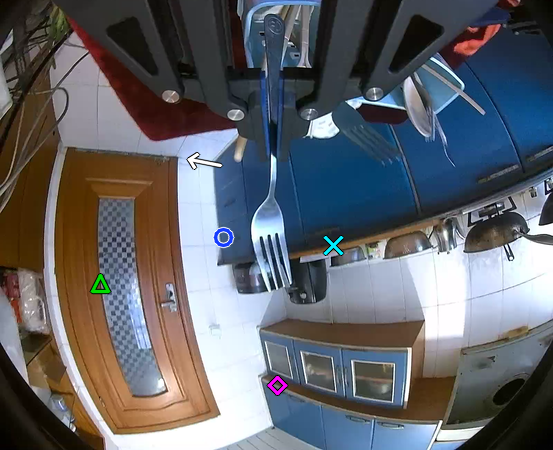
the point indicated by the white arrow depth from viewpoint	148.7cm.
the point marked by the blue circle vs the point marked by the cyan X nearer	The point marked by the cyan X.
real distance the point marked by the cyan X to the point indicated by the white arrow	124.7cm.
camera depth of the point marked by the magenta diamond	113.3cm.
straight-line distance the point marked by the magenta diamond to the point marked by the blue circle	116.5cm.
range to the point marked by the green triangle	86.4cm.
